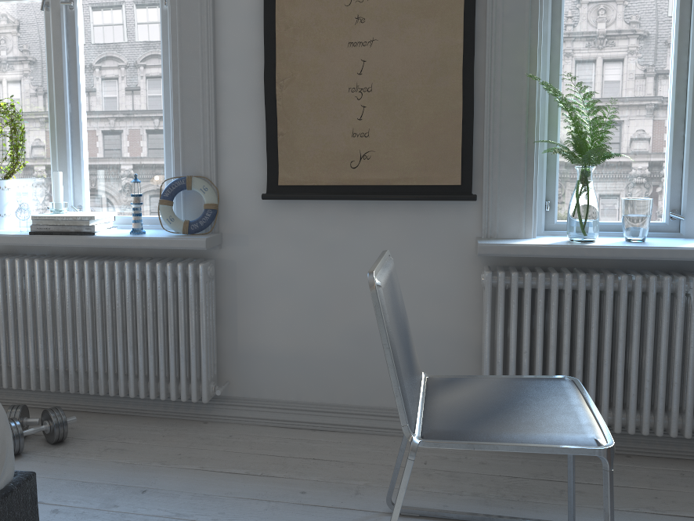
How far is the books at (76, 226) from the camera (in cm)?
281.1
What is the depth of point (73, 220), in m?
2.789
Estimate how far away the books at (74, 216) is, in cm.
279.7
